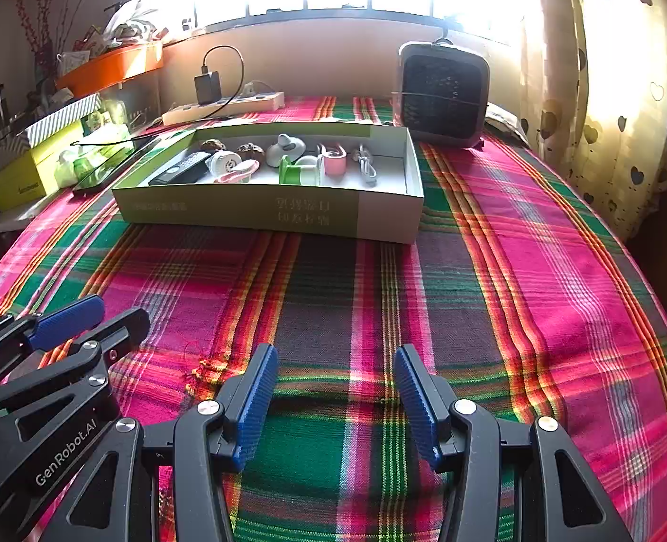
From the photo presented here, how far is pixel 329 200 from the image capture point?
0.168 m

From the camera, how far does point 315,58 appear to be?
1.715 feet

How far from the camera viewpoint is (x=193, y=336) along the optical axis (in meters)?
0.134

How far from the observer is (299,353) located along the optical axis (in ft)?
0.424

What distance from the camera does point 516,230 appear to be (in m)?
0.201

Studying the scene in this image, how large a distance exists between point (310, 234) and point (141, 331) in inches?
4.79

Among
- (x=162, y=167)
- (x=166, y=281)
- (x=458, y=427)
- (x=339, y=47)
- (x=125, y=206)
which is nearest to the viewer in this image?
(x=458, y=427)

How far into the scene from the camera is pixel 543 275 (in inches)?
6.50

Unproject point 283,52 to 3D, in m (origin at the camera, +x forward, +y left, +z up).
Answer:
(0.516, 0.113, 0.492)

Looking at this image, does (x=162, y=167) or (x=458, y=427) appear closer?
(x=458, y=427)

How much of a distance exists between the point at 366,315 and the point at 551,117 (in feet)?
1.586

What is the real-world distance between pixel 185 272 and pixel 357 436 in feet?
0.452

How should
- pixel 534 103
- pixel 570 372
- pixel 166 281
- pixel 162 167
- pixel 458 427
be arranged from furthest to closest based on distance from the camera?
pixel 534 103 > pixel 162 167 > pixel 166 281 > pixel 570 372 > pixel 458 427

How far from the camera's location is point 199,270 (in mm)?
169

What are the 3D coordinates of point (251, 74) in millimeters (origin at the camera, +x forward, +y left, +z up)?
(550, 192, 460)

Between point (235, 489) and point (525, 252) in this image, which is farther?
point (525, 252)

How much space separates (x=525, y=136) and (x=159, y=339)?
577 millimetres

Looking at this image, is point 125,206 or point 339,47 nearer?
point 125,206

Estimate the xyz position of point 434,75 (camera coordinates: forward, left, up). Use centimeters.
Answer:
(26.9, -11.7, 22.8)

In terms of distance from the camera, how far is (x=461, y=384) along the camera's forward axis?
11.5cm

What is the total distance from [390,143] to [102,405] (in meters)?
0.301

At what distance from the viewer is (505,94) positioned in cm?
50.6

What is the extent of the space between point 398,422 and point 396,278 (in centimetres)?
8.3
